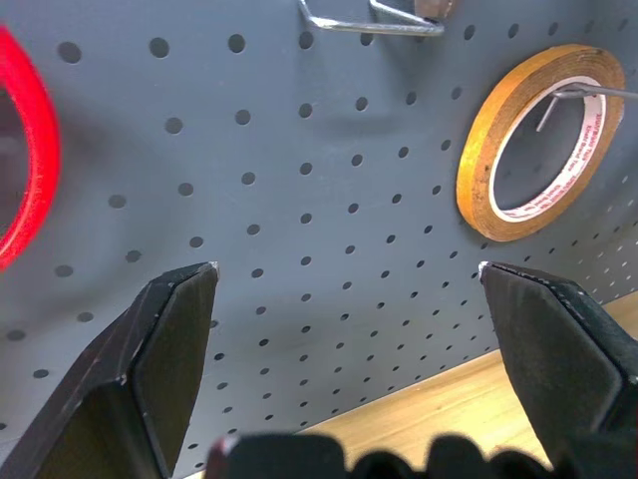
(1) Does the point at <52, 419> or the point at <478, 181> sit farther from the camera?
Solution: The point at <478, 181>.
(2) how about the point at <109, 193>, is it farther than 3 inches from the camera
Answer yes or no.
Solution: Yes.
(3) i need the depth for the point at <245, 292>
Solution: 7.6 inches.
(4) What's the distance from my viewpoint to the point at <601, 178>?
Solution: 9.8 inches.
